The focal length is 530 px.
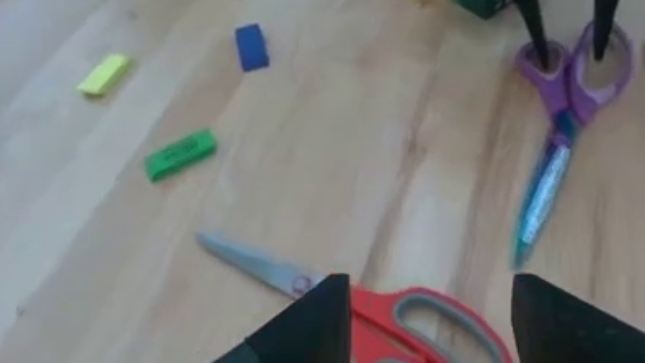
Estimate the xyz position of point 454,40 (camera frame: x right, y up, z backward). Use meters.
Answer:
(0.100, 0.106, -0.395)

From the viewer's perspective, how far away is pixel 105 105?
0.428 metres

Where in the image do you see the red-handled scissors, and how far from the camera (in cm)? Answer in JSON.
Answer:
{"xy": [405, 350], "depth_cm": 25.3}

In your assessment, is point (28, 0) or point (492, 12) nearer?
point (492, 12)

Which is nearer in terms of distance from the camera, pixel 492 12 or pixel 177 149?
pixel 177 149

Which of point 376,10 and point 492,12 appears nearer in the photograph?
point 492,12

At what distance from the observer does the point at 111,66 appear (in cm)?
44.9

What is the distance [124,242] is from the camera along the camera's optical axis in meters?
0.338

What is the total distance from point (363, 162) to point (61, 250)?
19.5 cm

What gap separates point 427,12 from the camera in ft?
1.385

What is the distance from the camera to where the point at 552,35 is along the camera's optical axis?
375 millimetres

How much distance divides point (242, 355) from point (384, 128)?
292 mm

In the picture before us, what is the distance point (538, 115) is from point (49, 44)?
0.420 meters

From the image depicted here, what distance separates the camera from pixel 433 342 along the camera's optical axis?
24.9 cm

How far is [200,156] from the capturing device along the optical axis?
1.207 feet

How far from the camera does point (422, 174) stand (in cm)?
32.2

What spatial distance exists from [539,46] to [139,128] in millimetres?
288

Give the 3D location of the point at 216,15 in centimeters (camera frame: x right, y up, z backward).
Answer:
(-9.0, 14.3, -47.8)
